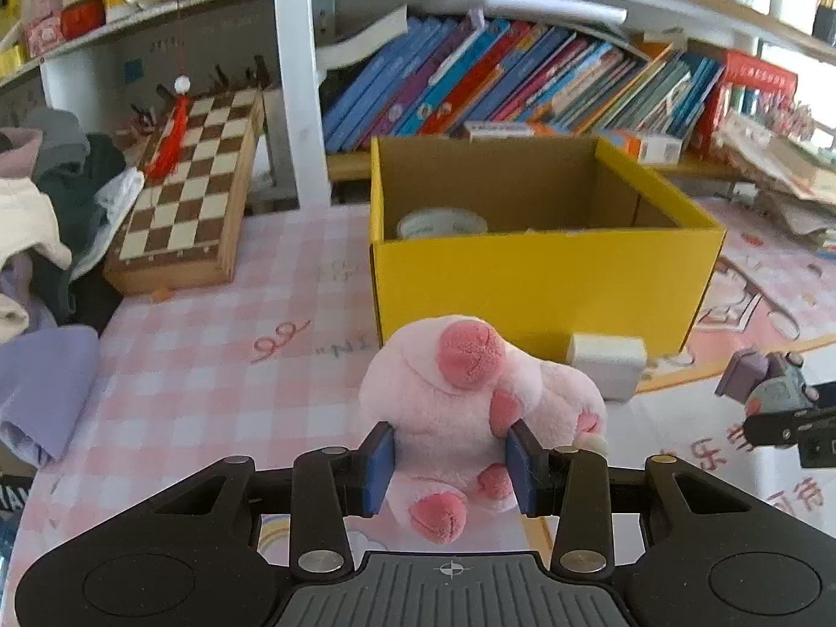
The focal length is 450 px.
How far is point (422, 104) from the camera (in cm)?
56.1
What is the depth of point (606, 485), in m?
0.083
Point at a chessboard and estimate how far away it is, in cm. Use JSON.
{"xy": [195, 190], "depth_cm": 40.4}
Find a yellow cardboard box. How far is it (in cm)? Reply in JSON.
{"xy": [537, 280], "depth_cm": 26.4}
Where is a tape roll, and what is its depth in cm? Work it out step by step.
Location: (444, 223)
Endpoints: (397, 224), (485, 220)
Apparent size = sqrt((485 - 397)^2 + (224 - 220)^2) = 88 px
Physical size ≈ 8.3 cm
Distance from the camera = focal length * physical size / apparent size = 450 * 8.3 / 88 = 42.4 cm
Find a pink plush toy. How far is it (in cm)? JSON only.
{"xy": [465, 406], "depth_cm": 12.8}
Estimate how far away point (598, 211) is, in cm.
44.6
